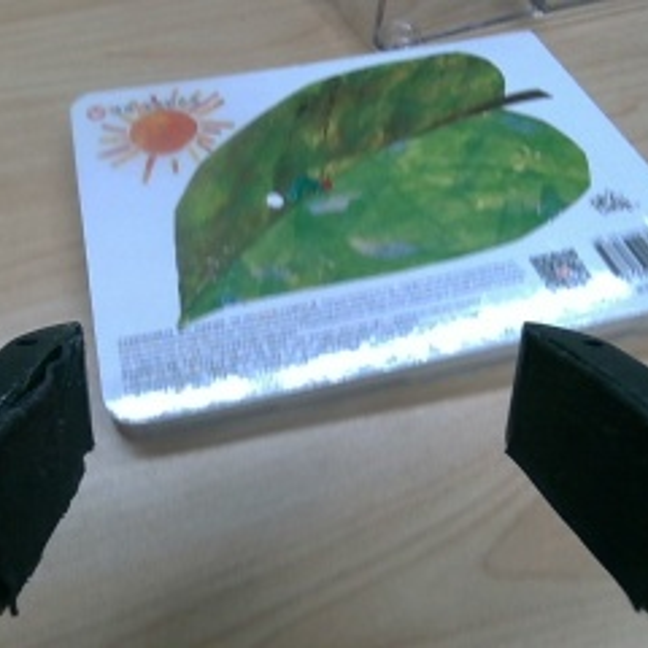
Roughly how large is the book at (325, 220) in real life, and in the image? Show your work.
True size ~ 18.2 cm
Edges: (90, 269), (637, 156)
Apparent size = sqrt((637 - 90)**2 + (269 - 156)**2) = 559 px
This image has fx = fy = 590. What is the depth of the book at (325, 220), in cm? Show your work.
Distance from the camera = focal length * true size / apparent size = 590 * 18.2 / 559 = 19.2 cm
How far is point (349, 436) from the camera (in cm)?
15.4
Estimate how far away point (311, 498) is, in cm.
14.5
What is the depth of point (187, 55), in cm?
24.0
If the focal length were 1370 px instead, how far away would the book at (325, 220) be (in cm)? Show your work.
Distance from the camera = focal length * true size / apparent size = 1370 * 18.2 / 559 = 44.6 cm
